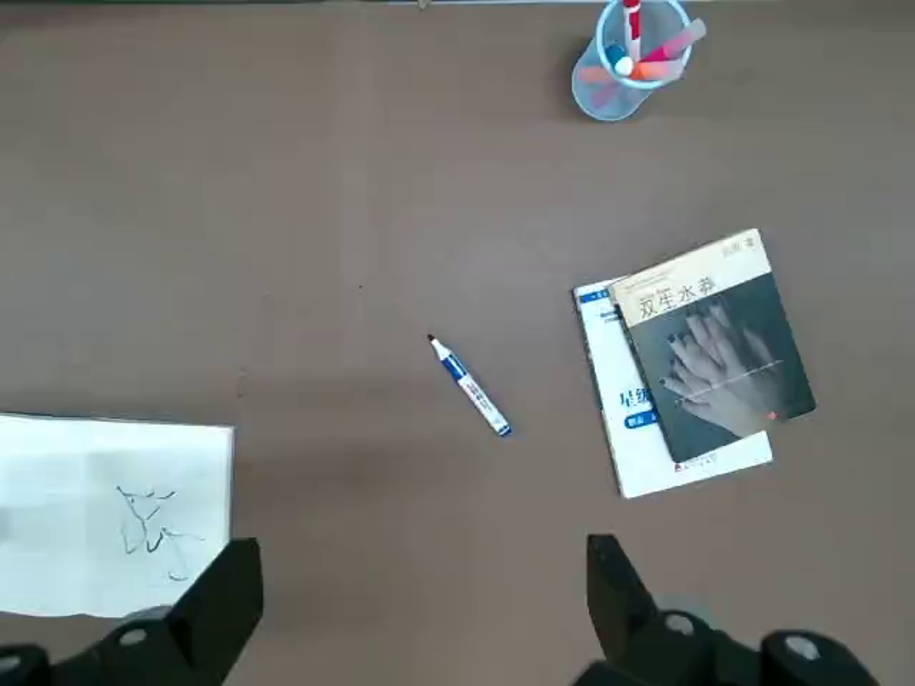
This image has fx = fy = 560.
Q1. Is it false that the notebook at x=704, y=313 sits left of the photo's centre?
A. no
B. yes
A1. B

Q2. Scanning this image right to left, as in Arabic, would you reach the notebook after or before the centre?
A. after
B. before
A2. B

